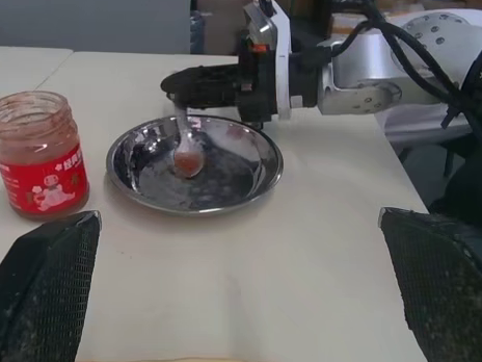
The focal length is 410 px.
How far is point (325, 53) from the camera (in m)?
0.329
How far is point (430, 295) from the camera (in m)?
0.079
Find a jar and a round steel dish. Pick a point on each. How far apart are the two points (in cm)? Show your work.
Jar: pixel (35, 145), depth ≈ 26.5 cm
Round steel dish: pixel (243, 165), depth ≈ 34.9 cm
Gap in the image plane ≈ 14.2 cm
Depth gap = 34.9 - 26.5 = 8.4 cm
Distance = √(gap in the image plane² + depth gap²) = √(14.2² + 8.4²) = 16.5 cm
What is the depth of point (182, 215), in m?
0.288
